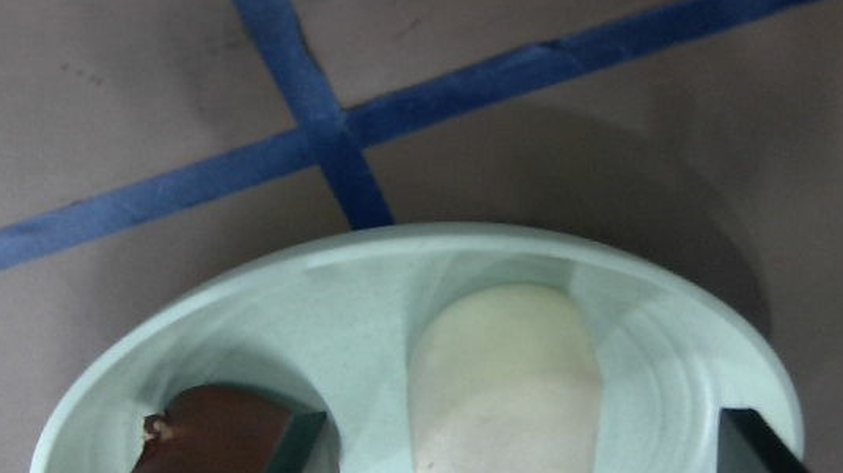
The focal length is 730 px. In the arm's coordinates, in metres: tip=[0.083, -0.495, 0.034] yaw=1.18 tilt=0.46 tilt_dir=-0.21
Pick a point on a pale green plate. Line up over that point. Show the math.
Pale green plate: at (318, 322)
Spot straight below the gripper: (519, 436)
Error right in the image ≈ -0.046 m
Error up in the image ≈ 0.008 m
Image right, in the arm's axes = (cos(yaw), sin(yaw)) = (cos(1.18), sin(1.18)) = (0.381, 0.925)
Image up, in the arm's axes = (-sin(yaw), cos(yaw)) = (-0.925, 0.381)
Move = error right × image right + error up × image up = -0.046 × (0.381, 0.925) + 0.008 × (-0.925, 0.381) = (-0.025, -0.040) m
New position = tip + move = (0.083, -0.495) + (-0.025, -0.040) = (0.058, -0.535) m
Length of the move = √((-0.025)² + (-0.040)²) = 0.047 m
Already lined up (within 0.02 m)? 0.047 ≥ 0.02, so no
